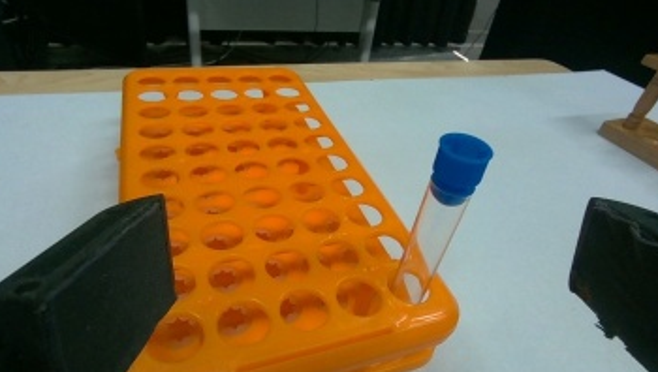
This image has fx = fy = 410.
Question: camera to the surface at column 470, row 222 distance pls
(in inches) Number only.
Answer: 11.1

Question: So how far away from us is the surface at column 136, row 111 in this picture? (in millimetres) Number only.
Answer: 246

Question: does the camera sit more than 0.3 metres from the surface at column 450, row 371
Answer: no

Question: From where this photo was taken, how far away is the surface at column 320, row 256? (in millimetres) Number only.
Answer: 177

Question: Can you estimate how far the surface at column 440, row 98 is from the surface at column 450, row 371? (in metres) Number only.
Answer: 0.320

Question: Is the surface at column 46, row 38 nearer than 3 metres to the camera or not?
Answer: yes

